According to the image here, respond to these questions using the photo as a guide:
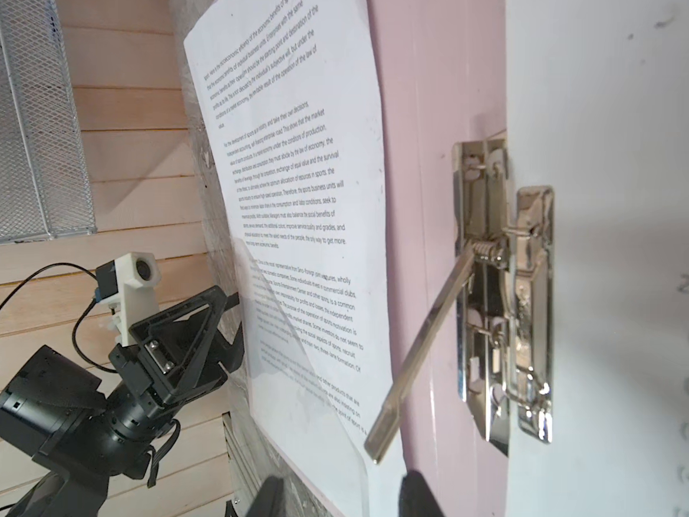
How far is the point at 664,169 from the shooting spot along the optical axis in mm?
83

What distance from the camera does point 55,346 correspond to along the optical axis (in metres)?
0.56

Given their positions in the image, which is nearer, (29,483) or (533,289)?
(533,289)

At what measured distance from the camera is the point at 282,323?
0.28 m

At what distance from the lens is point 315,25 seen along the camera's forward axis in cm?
17.9

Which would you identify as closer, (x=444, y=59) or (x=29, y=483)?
(x=444, y=59)

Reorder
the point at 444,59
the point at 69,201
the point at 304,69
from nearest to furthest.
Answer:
the point at 444,59
the point at 304,69
the point at 69,201

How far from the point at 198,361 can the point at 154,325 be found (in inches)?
1.79

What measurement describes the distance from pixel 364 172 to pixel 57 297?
581 mm

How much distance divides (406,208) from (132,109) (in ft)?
1.87

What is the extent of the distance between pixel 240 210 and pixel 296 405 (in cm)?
14.5

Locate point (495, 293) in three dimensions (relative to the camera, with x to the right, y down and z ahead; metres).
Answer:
(0.046, 0.010, 0.122)

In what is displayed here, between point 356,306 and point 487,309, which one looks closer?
point 487,309

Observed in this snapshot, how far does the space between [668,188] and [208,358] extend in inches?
13.59

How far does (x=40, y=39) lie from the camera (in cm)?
44.0

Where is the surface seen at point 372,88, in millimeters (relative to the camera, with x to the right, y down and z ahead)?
(11, -63, 158)

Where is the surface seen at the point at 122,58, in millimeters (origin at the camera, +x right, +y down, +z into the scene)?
(-318, -267, 566)

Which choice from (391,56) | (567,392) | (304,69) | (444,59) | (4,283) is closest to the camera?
(567,392)

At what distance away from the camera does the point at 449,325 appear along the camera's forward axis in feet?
0.48

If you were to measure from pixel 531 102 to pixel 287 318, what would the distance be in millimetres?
203

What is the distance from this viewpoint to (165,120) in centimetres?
60.2

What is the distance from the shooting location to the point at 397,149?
0.15 meters

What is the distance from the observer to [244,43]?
234 mm
